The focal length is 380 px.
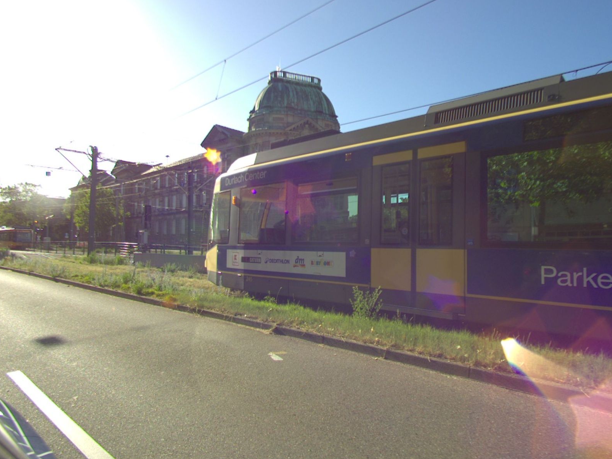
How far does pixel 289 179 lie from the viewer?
25.2ft

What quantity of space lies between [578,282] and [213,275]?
24.2ft

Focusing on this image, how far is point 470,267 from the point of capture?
510cm

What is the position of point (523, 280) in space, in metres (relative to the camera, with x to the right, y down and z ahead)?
(2.69, 0.61, 4.65)

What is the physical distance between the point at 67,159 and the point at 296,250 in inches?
960

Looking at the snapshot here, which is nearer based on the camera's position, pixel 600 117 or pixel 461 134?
pixel 600 117

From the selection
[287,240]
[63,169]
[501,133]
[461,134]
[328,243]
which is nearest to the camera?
[501,133]

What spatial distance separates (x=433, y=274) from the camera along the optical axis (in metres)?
5.45

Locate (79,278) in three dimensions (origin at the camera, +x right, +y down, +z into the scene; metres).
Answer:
(-7.34, 1.56, 12.76)

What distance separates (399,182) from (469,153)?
3267 millimetres

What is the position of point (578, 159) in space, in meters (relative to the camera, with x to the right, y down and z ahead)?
(4.46, -1.10, 6.12)

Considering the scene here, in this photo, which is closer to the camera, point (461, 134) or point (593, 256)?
point (593, 256)

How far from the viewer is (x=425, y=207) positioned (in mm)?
5628

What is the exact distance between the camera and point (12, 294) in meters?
10.4

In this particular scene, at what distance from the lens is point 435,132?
555 cm

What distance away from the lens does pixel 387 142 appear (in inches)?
241

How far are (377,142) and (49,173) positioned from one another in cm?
2814

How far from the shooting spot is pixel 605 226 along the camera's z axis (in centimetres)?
409

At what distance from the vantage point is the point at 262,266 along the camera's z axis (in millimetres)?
8010

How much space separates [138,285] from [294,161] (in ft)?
16.9

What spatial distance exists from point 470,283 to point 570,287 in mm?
1140

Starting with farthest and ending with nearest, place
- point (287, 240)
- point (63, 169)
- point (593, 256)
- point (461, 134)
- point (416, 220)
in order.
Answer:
point (63, 169) > point (287, 240) > point (416, 220) > point (461, 134) > point (593, 256)
